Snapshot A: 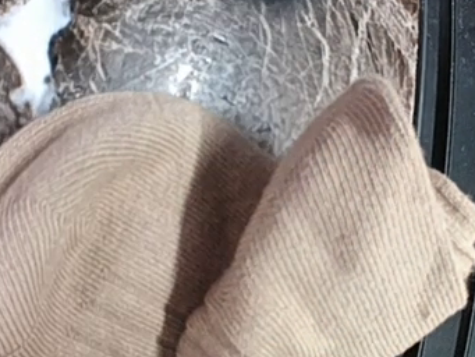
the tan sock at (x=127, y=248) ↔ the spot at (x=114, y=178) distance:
1.4cm
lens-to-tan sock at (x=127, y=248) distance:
8.9cm
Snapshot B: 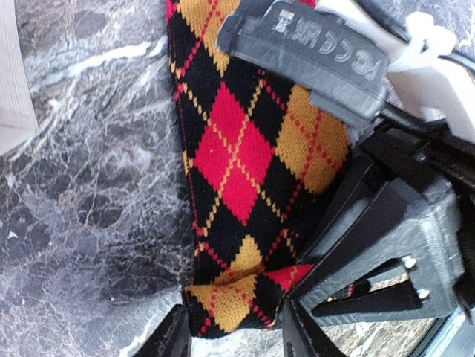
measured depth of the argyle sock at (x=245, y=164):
10.7cm
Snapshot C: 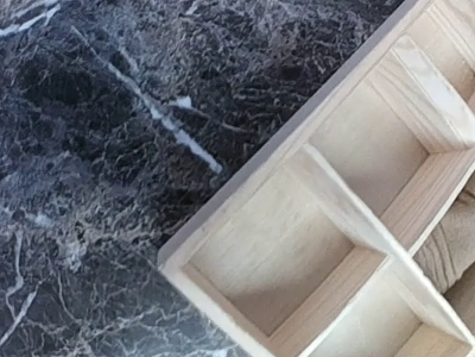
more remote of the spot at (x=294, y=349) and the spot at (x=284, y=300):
The spot at (x=284, y=300)
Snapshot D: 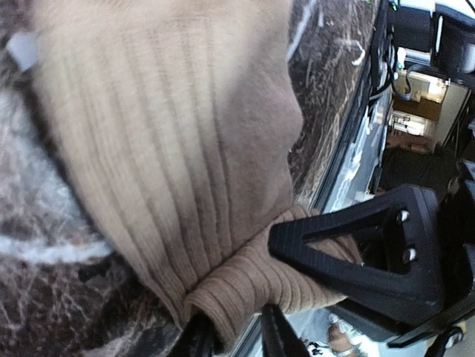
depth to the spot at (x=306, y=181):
15.3cm
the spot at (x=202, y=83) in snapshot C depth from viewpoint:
21.7cm
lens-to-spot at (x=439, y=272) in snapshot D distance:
7.0cm
